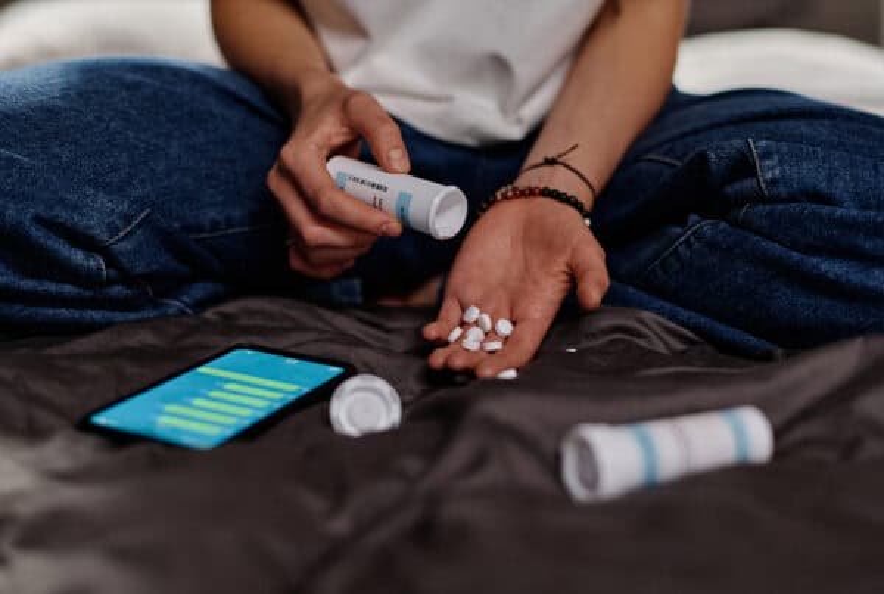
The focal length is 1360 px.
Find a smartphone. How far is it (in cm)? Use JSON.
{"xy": [221, 398], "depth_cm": 67.7}
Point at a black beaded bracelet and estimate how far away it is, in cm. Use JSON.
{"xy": [537, 192], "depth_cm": 82.7}
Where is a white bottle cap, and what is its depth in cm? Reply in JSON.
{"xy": [364, 406], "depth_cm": 66.3}
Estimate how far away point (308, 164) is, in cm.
79.1
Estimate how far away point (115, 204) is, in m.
0.81
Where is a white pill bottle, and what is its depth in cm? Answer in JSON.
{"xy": [660, 451], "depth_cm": 58.8}
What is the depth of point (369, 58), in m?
0.95
